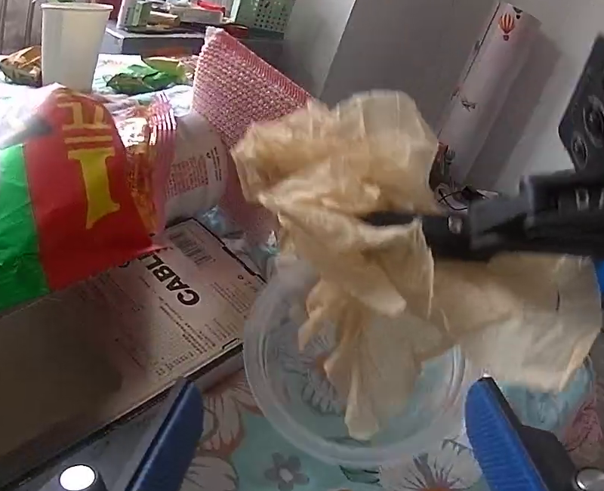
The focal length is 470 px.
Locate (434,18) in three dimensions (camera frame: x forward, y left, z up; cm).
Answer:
(158.7, -49.5, 88.1)

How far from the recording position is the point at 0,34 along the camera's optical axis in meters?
1.71

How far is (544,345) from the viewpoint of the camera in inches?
5.99

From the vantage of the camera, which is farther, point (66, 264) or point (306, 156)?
point (306, 156)

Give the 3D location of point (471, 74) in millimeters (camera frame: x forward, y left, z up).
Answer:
(1468, -581, 604)

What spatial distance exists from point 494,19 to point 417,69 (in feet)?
1.39

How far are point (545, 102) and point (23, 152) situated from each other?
1756 millimetres

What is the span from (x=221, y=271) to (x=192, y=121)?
0.276 feet

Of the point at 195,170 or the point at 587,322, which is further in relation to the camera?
the point at 195,170

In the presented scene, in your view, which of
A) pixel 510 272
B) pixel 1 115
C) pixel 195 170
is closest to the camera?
pixel 1 115

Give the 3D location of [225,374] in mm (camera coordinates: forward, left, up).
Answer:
(195, 34, -56)

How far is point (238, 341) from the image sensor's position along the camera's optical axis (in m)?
0.19

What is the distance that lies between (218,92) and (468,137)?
4.862 feet

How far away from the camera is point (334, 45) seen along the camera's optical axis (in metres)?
1.37

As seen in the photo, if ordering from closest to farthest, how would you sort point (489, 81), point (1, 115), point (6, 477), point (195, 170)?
point (6, 477) < point (1, 115) < point (195, 170) < point (489, 81)

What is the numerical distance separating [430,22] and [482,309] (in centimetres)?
172.4

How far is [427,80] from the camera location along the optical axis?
1775 mm

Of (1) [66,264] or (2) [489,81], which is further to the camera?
(2) [489,81]

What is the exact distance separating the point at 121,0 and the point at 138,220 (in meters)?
1.23

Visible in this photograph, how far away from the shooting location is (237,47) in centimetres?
23.3

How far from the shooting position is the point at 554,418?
244mm

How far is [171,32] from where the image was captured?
1071mm

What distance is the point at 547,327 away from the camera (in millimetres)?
154
